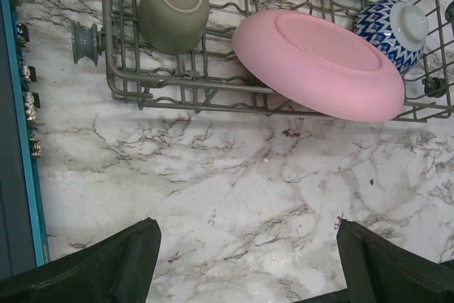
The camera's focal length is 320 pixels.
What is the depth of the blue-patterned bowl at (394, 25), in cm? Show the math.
Physical span ~ 9.8 cm
Edges: (370, 4), (422, 52)
Apparent span = sqrt((422 - 370)**2 + (52 - 4)**2) = 71 px
Distance = focal length * physical span / apparent span = 320 * 9.8 / 71 = 44.2 cm
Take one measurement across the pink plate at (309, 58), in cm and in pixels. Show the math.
Physical span ~ 18.2 cm
Edges: (237, 29), (403, 101)
Apparent span = sqrt((403 - 237)**2 + (101 - 29)**2) = 181 px
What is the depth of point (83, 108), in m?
0.30
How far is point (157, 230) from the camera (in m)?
0.15
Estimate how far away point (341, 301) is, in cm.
42.5
